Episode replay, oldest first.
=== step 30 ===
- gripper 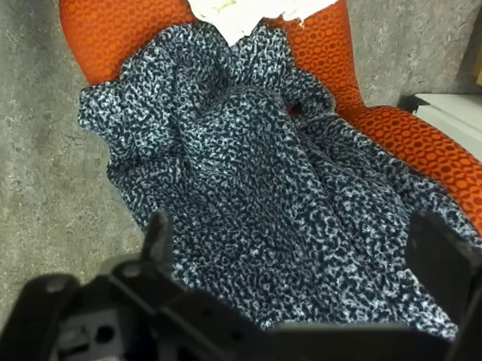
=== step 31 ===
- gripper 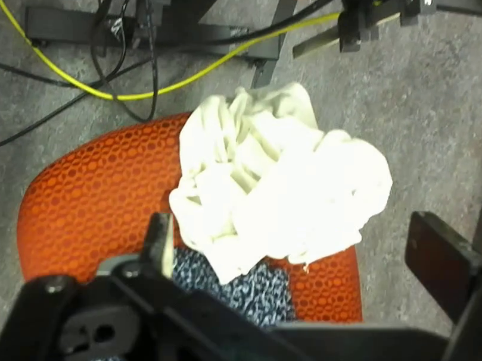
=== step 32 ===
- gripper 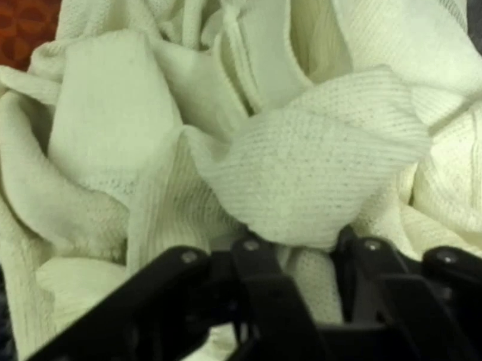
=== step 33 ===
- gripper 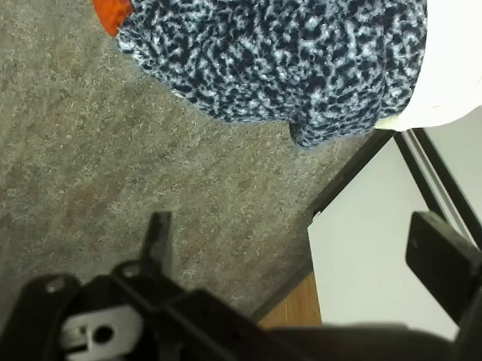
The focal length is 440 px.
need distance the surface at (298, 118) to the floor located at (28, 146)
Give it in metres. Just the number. 1.555
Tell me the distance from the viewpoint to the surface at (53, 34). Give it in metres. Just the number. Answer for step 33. 1.365
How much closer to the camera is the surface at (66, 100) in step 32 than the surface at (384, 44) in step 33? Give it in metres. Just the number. 0.154
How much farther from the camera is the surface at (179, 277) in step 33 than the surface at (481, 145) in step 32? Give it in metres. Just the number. 1.980
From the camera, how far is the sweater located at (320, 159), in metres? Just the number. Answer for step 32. 0.137
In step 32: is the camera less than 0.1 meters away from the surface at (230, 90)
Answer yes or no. No.
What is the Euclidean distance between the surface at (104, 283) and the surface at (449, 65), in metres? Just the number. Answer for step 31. 1.433
